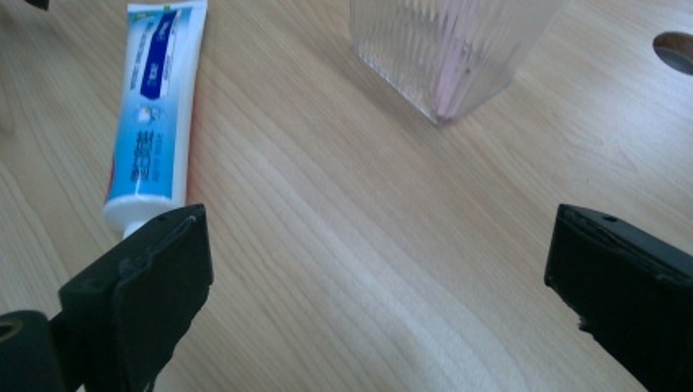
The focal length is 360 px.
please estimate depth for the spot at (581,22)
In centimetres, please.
28.8 cm

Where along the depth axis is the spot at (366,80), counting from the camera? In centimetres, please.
25.2 cm

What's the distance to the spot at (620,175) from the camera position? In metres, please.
0.222 m

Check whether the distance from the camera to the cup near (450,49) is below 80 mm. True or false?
false

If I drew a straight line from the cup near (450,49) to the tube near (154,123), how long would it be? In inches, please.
6.4 in

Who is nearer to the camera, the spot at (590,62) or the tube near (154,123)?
the tube near (154,123)

